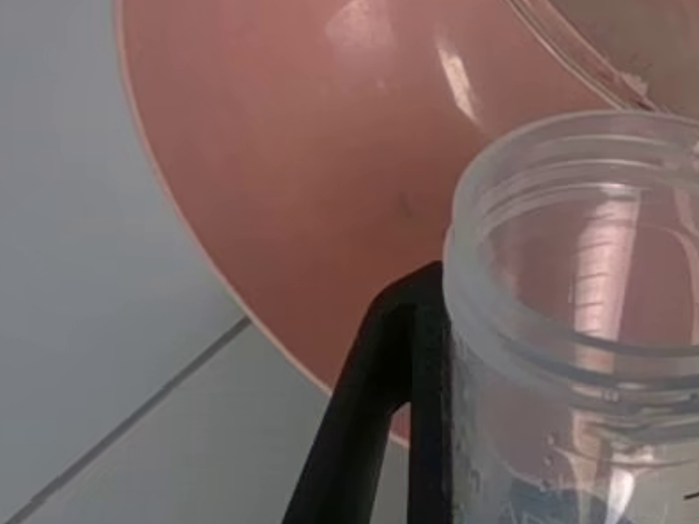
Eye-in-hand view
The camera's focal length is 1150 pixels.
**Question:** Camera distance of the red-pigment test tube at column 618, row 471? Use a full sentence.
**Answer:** The camera is separated from the red-pigment test tube at column 618, row 471 by 9.8 centimetres.

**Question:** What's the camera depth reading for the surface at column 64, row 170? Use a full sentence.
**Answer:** The surface at column 64, row 170 appears at a camera distance of 36.0 centimetres.

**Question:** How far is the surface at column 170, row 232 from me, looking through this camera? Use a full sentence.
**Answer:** From where the picture was taken, the surface at column 170, row 232 is about 41.4 centimetres away.

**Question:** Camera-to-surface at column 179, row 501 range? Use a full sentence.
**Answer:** The distance between the camera and the surface at column 179, row 501 comes out to 49.7 centimetres.

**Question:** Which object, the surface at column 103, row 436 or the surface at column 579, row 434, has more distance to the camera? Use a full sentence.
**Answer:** As for the surface at column 103, row 436 and the surface at column 579, row 434, the farther away is the surface at column 103, row 436.

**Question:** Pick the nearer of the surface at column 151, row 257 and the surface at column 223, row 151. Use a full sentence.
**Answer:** Of the surface at column 223, row 151 and the surface at column 151, row 257, the one nearer the lens is the surface at column 223, row 151.

